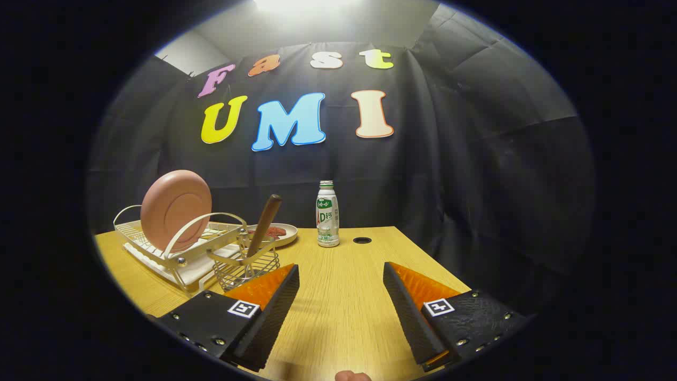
> Say whether the wooden table at <348, 297> is located less than 100 millimetres from the camera that shot this. (yes/no)
no
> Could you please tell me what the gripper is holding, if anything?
Nothing; its jaws are empty.
> Next, the distance between the bottle at <327, 214> and the point at <264, 224>. (in millimetres)
about 272 millimetres
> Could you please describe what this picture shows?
A gripper with two open jaws faces a wooden table holding a dish rack with a pink plate, a wire basket, a small dish and a bottle, with colourful letters on a black curtain behind.
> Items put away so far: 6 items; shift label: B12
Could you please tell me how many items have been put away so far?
So far, 6 items have been put away.
> Does the bottle at <327, 214> sit beyond the 900 millimetres mark from the camera? (yes/no)
no
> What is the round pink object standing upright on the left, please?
A pink plate.
